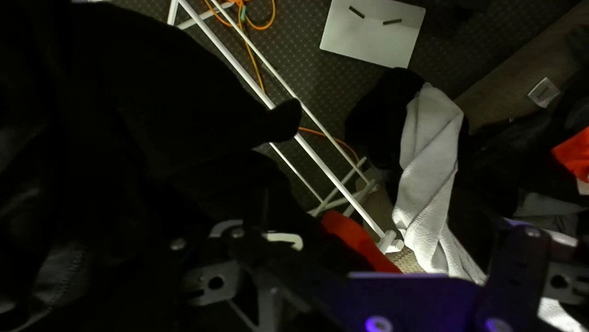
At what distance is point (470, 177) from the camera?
56.6 centimetres

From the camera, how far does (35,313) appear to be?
0.176 meters

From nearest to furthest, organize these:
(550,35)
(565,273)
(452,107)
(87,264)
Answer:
(565,273) → (87,264) → (452,107) → (550,35)

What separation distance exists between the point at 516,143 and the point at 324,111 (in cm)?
71.7

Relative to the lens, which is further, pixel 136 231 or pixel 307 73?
pixel 307 73

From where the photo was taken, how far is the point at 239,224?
126mm

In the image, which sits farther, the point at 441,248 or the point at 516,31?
the point at 516,31

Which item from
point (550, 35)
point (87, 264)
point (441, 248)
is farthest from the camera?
point (550, 35)

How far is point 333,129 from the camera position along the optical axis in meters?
1.202

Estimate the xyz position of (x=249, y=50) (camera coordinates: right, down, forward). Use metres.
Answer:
(-0.162, -0.396, 1.153)

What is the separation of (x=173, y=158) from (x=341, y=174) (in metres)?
1.055

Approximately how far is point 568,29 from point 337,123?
2.187 ft

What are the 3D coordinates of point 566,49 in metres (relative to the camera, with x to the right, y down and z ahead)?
(0.523, -0.229, 0.656)

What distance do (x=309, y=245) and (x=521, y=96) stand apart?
682mm

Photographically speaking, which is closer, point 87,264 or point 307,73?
point 87,264

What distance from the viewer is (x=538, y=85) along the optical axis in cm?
66.6

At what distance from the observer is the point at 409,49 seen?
43.35 inches

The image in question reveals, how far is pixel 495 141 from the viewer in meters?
0.545

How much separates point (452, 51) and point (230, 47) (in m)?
0.735

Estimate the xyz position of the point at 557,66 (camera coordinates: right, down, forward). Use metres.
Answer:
(0.509, -0.197, 0.659)

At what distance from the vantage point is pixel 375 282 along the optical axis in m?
0.094

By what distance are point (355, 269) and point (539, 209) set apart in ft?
2.037

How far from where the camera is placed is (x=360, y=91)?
3.795 feet
